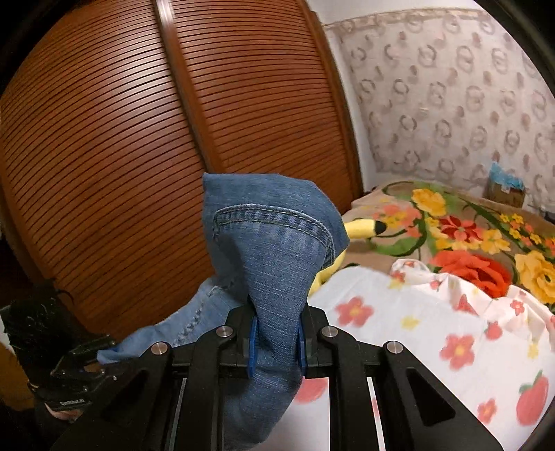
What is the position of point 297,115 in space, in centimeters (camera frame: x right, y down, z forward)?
(8.8, -49.2, 77.5)

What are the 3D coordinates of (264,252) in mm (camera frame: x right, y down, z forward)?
(-5, 7, 98)

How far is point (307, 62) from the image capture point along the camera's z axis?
2.380 ft

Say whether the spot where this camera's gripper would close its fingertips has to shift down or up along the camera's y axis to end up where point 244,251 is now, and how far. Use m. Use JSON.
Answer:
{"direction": "up", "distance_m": 0.030}

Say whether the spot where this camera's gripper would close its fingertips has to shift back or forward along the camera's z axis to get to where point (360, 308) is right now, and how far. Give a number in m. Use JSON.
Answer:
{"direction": "forward", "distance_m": 0.163}

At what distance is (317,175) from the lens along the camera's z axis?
920 millimetres

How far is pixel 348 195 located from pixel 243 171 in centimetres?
62.5

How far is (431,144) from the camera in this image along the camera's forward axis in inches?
50.40

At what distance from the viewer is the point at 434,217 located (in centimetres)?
77.7

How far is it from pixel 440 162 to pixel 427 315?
1.700 metres

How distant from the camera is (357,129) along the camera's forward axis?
1648 mm

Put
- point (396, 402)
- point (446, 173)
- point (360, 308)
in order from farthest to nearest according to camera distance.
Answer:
1. point (446, 173)
2. point (360, 308)
3. point (396, 402)

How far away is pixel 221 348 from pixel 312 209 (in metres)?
0.074

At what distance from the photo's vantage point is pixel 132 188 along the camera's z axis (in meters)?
0.542

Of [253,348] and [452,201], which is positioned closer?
[253,348]

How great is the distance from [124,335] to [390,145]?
220.1 centimetres

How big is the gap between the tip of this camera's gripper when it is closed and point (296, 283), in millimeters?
37

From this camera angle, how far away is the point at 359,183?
116.4cm

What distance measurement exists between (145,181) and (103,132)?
8.66 inches

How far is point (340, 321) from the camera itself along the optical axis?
0.286 m

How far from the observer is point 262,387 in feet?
0.282

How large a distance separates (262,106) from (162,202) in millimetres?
478

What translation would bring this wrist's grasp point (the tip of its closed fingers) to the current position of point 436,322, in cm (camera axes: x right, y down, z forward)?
(21.6, 7.7, 8.8)

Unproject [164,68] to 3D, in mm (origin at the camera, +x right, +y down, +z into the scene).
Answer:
(-353, -538, 465)

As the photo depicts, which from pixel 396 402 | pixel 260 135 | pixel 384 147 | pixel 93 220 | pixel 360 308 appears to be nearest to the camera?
pixel 396 402

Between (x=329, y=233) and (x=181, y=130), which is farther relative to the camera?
(x=181, y=130)

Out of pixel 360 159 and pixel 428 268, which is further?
pixel 360 159
